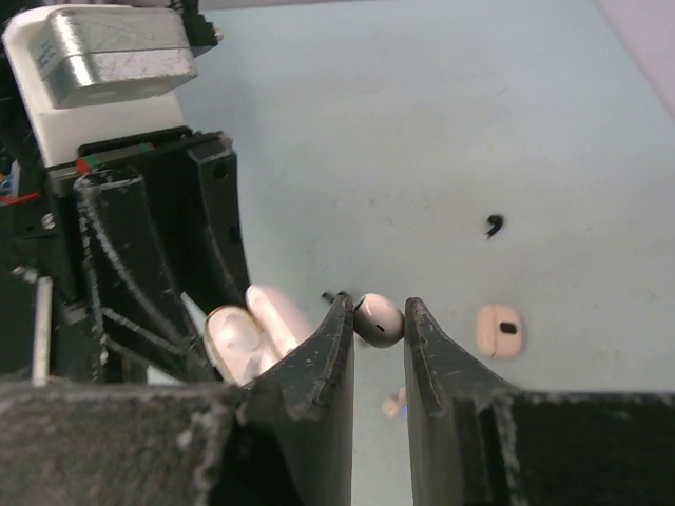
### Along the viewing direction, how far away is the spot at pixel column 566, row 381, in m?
0.428

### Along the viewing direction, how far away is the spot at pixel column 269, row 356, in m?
0.207

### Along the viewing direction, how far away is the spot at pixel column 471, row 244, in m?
0.493

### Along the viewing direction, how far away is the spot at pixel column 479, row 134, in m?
0.564

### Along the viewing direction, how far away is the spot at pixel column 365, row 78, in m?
0.600

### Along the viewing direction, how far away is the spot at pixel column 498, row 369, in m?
0.432

